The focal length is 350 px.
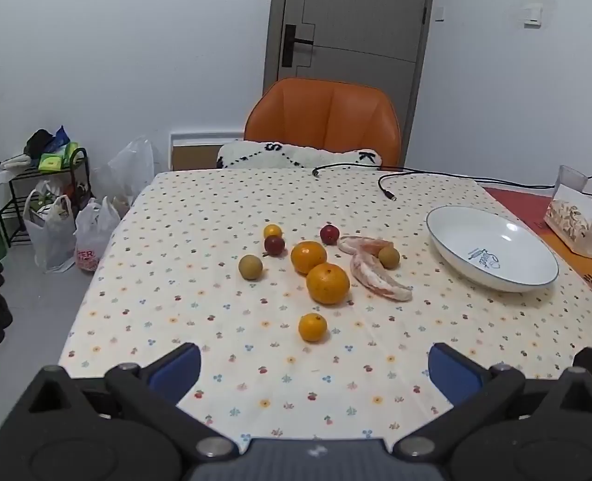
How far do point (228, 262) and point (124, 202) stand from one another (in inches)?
55.54

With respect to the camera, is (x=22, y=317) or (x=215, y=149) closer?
(x=22, y=317)

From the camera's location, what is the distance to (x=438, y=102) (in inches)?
64.14

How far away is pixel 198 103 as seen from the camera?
1698 mm

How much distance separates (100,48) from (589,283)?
213.8 cm

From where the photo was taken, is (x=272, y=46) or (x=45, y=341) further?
(x=272, y=46)

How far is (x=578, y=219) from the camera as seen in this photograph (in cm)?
50.4

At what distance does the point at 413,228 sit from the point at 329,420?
356 mm

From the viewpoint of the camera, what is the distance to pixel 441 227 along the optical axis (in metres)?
0.477

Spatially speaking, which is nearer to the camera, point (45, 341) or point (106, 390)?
point (106, 390)

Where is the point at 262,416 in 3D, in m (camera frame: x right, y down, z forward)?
(-0.026, 0.129, 0.231)

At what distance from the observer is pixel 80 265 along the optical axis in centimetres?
143.7

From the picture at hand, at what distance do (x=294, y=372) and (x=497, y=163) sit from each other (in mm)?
1358

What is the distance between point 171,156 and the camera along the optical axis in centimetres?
171.0

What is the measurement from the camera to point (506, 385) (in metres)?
0.073

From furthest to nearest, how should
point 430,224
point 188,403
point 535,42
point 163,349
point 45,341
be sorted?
point 45,341, point 535,42, point 430,224, point 163,349, point 188,403

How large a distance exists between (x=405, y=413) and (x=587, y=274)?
0.481m

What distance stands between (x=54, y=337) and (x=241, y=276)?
4.299 feet

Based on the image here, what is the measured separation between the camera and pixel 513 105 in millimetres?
1104

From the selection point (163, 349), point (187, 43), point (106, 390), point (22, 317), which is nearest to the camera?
point (106, 390)

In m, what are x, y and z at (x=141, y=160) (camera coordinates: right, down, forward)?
(-0.756, -0.399, 1.537)

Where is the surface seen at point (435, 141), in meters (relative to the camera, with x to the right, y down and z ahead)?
(0.742, -0.544, 1.703)

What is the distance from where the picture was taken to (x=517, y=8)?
951 mm
